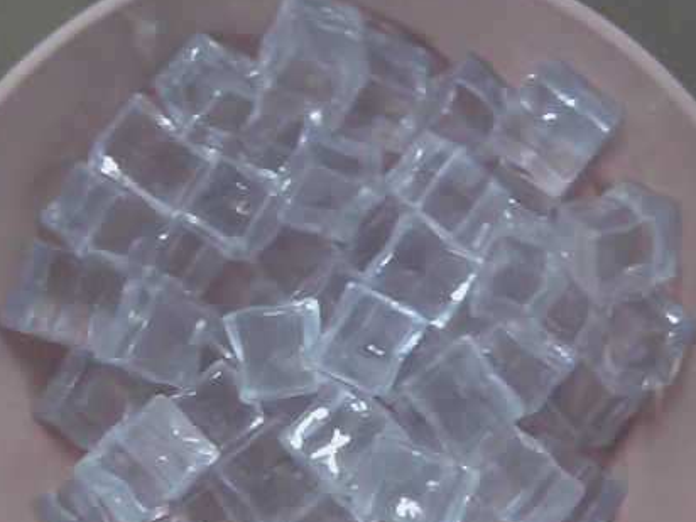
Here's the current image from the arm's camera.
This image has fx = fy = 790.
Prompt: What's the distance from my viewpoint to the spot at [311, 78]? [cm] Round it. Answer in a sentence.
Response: Along the camera's viewing axis, the spot at [311, 78] is 20 centimeters out.

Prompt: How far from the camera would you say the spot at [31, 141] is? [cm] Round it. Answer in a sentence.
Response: Seen from the camera, the spot at [31, 141] lies at a depth of 19 centimeters.

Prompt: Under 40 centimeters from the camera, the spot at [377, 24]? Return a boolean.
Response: True

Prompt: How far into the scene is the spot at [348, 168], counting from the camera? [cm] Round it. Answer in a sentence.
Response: Looking through the camera, the spot at [348, 168] is about 21 centimeters away.

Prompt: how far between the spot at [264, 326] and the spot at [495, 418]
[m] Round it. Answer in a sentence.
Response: The direct distance between the spot at [264, 326] and the spot at [495, 418] works out to 0.06 meters.

